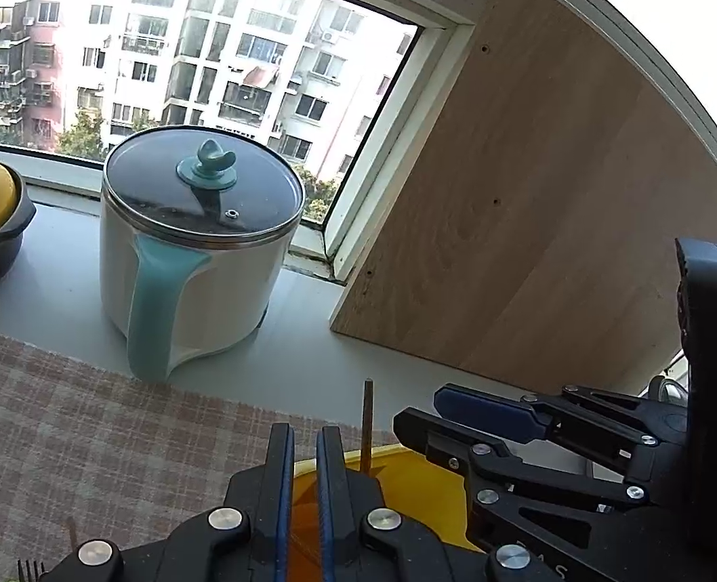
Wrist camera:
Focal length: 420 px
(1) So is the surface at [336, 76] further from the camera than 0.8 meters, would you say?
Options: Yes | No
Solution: No
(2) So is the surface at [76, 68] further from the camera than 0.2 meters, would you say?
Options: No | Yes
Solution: Yes
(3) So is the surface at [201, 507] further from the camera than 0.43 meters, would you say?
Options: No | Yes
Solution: No
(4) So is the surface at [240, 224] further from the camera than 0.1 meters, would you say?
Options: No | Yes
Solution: Yes
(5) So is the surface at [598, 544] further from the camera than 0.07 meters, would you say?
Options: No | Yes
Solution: Yes
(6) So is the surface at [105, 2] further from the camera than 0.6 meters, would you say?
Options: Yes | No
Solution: No
